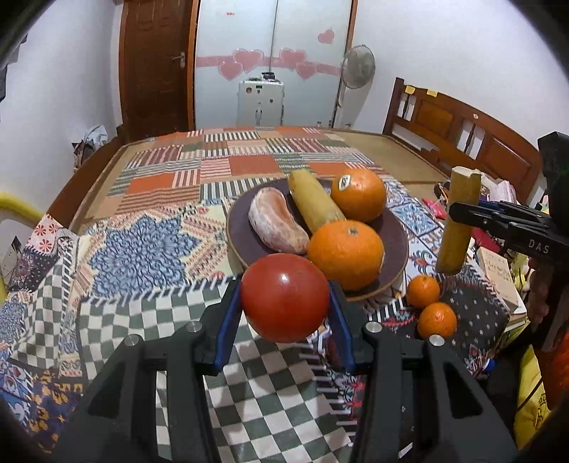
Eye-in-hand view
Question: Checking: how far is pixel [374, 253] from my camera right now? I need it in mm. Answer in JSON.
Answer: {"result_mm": 153}

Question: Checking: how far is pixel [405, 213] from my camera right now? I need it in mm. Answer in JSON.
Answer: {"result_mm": 303}

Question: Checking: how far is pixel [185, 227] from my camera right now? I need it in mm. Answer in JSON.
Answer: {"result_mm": 240}

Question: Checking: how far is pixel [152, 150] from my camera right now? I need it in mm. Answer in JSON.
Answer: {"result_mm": 871}

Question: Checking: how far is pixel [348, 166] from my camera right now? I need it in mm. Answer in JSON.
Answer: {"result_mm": 881}

